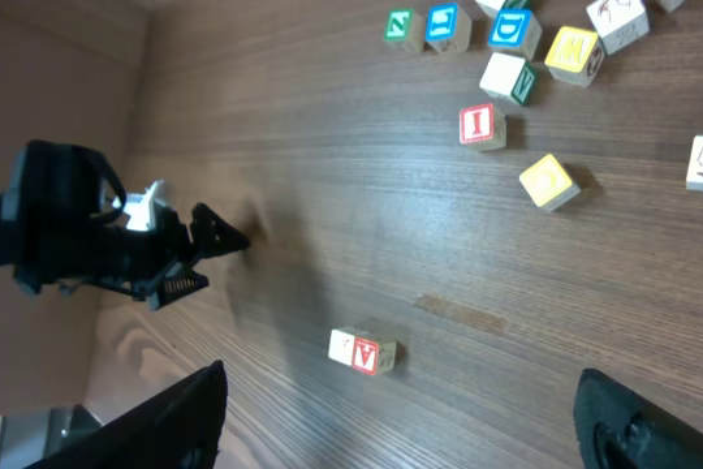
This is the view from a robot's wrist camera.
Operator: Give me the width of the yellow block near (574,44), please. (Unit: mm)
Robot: roughly 28 mm
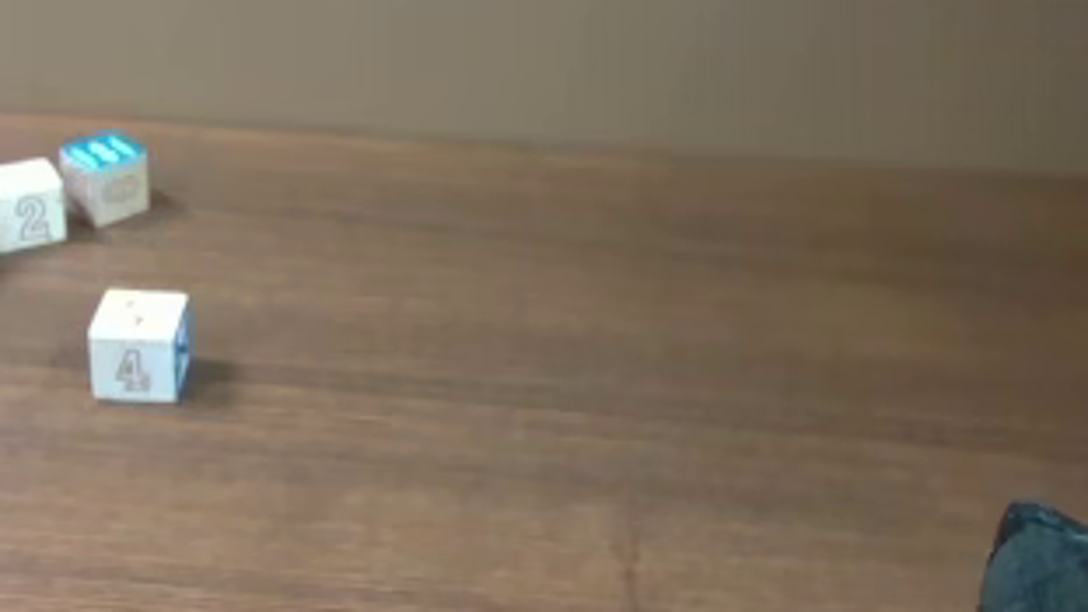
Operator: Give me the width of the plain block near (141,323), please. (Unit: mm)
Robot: roughly 35 mm
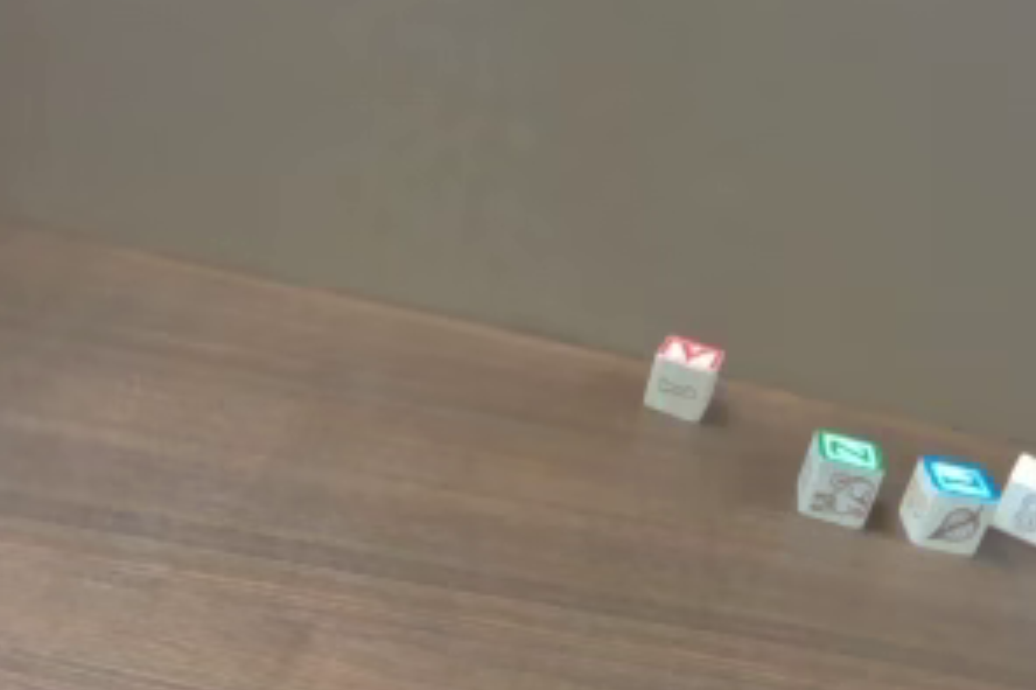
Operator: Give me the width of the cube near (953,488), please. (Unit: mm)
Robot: roughly 37 mm
